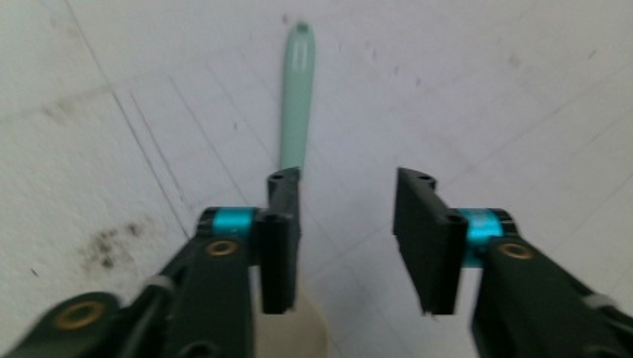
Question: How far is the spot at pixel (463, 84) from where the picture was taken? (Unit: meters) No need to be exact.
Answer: 0.19 m.

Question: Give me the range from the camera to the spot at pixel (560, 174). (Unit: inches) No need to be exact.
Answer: 6 in.

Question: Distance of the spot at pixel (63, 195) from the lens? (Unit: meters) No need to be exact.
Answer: 0.13 m.

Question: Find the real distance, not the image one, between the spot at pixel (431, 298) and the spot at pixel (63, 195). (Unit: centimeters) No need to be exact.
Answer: 14 cm.

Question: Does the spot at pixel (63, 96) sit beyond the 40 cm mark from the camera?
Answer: No.

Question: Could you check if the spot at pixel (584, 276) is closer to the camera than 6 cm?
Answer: No.

